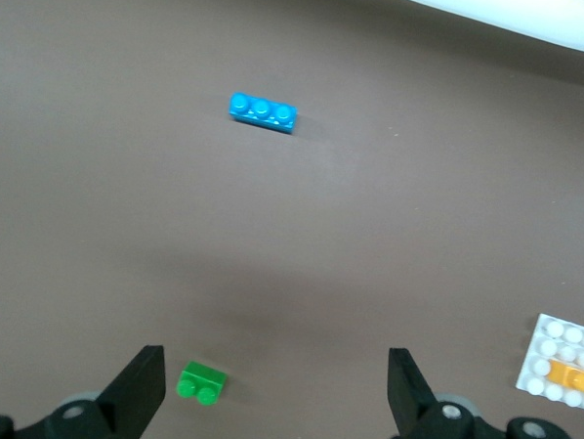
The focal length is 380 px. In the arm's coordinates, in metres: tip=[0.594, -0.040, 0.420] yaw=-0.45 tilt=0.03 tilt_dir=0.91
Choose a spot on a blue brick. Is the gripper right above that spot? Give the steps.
Blue brick: pixel (258, 110)
Where the gripper would land: (294, 235)
Gap right in the image ≈ -0.047 m
Gap up in the image ≈ 0.182 m
Image right, in the arm's axes = (cos(yaw), sin(yaw)) = (cos(-0.45), sin(-0.45)) = (0.900, -0.435)
Image up, in the arm's axes = (-sin(yaw), cos(yaw)) = (0.435, 0.900)
Move = gap right × image right + gap up × image up = -0.047 × (0.900, -0.435) + 0.182 × (0.435, 0.900) = (0.037, 0.184) m
New position = tip + move = (0.594, -0.040) + (0.037, 0.184) = (0.631, 0.144) m
Length of the move = √(0.037² + 0.184²) = 0.188 m
Lined up (within 0.02 m)? 0.188 ≥ 0.02, so no
